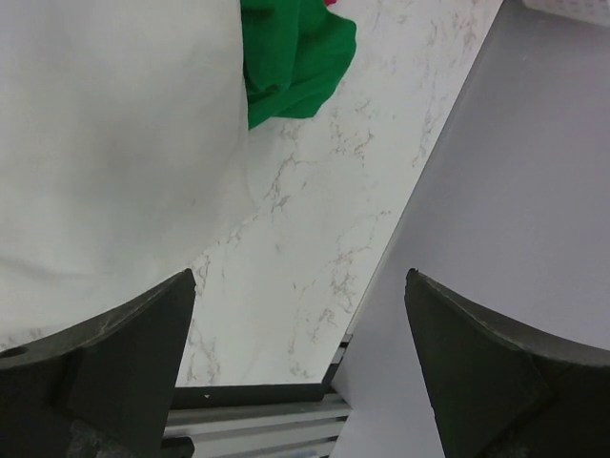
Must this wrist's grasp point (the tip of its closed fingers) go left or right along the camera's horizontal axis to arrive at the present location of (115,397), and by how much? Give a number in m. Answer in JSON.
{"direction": "left", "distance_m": 0.042}

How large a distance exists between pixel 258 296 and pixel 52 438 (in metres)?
0.249

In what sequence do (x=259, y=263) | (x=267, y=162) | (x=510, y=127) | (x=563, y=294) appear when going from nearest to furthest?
(x=267, y=162), (x=259, y=263), (x=563, y=294), (x=510, y=127)

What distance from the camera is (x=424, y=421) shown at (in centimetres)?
39.7

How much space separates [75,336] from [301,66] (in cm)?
17.6

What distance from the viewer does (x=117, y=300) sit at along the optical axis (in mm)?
188

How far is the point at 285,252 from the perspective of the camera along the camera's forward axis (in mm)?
316

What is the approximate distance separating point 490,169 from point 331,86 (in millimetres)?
254

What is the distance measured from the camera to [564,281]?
0.335 metres

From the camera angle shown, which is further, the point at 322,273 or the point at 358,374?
the point at 358,374

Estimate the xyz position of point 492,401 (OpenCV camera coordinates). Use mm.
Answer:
(42, 38, 82)

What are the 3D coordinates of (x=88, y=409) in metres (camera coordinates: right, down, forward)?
(-0.045, 0.037, 0.076)

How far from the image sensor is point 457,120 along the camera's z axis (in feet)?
1.367

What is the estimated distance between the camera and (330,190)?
0.320m

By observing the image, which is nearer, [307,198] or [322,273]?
[307,198]

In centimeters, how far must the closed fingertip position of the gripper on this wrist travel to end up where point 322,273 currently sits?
20.3

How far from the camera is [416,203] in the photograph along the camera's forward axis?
43.1 cm

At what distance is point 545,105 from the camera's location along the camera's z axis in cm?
38.1

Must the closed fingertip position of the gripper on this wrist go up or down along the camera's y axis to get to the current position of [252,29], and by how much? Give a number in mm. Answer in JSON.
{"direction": "up", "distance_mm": 113}

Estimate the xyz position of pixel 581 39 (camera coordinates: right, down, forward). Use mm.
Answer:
(278, -190, 369)

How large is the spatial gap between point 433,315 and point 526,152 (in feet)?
1.131

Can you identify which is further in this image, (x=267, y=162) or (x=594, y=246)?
(x=594, y=246)

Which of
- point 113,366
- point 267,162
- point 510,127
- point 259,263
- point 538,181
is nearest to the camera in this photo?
point 113,366

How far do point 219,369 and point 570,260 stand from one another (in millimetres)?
328

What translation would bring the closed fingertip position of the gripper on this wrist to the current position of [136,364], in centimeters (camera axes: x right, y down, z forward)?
(-4.2, 1.5, -5.1)

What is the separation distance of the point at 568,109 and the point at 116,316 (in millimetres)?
435

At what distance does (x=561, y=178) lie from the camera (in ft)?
1.166
